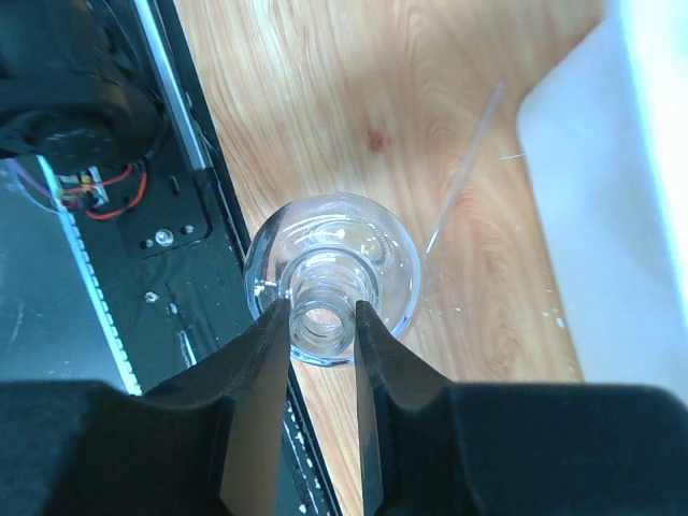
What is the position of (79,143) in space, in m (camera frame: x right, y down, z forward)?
(-0.137, -0.058, 0.216)

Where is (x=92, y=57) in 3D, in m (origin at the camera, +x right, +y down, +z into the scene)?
(-0.125, -0.099, 0.208)

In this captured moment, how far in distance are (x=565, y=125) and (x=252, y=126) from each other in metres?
0.21

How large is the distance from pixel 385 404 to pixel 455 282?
275mm

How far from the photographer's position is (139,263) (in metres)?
0.33

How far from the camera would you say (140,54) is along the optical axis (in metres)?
0.32

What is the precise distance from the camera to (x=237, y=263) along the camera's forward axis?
1.096 feet

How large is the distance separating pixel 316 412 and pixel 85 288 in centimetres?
21.6

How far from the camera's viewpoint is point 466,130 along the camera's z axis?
1.014ft

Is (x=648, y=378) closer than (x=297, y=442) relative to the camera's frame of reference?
Yes

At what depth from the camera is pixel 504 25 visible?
0.30 m

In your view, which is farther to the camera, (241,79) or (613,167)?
(241,79)

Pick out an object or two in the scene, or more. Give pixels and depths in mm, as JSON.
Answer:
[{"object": "round flask", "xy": [331, 253], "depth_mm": 170}, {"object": "black rail", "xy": [210, 230], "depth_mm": 329}, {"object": "tabletop", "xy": [355, 87], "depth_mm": 311}]

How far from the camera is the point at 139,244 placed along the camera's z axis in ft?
1.09

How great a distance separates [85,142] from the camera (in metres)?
0.22

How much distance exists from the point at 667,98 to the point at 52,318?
0.42 m

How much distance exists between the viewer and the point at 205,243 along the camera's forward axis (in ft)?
1.09

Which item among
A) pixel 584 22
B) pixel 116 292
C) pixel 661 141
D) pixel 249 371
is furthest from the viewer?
pixel 116 292
